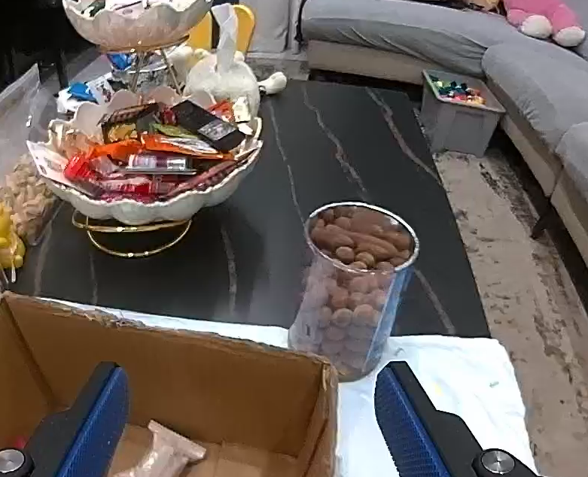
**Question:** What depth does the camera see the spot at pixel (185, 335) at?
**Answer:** Depth: 27.3 centimetres.

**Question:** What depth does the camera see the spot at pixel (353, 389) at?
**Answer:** Depth: 42.0 centimetres.

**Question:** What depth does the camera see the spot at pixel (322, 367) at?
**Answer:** Depth: 27.1 centimetres.

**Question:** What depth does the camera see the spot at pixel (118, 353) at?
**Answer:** Depth: 29.0 centimetres.

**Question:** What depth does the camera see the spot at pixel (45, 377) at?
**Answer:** Depth: 33.1 centimetres.

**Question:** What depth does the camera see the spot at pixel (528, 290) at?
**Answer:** Depth: 112.1 centimetres.

